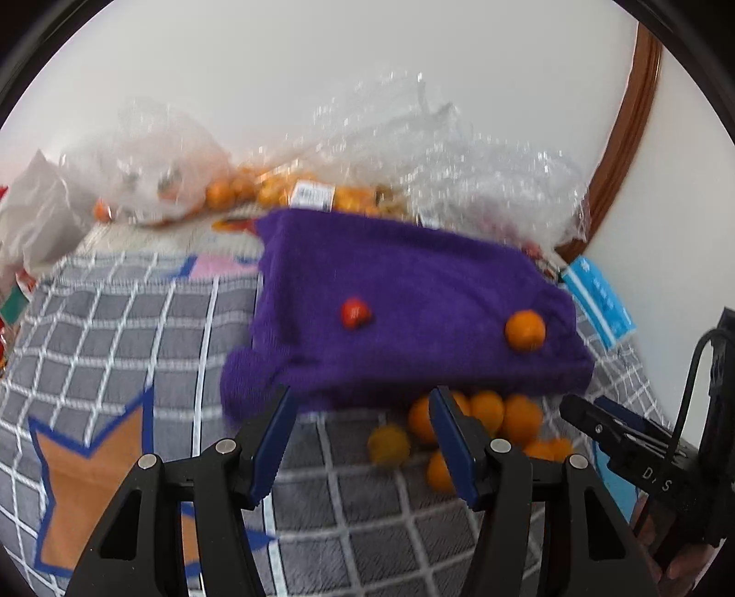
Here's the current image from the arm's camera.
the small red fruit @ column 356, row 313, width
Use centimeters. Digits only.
2.2

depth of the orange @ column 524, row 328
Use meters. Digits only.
0.240

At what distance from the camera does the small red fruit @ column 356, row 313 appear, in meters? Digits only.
0.214

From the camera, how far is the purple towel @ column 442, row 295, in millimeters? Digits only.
290

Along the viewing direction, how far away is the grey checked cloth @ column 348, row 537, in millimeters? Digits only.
122

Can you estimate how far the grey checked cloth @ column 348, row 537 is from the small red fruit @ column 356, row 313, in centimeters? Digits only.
15.6

